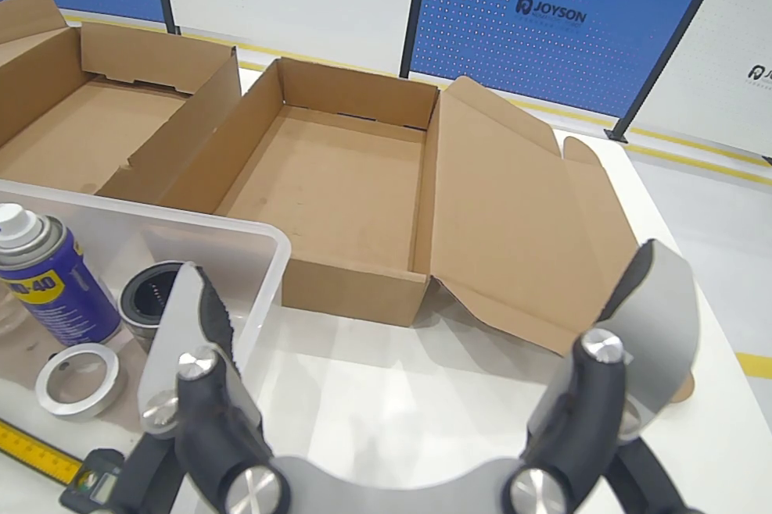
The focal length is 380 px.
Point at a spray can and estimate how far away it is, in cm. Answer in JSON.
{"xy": [30, 251], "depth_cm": 19.3}
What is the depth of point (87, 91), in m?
0.458
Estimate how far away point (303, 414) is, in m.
0.258
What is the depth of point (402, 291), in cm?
27.8
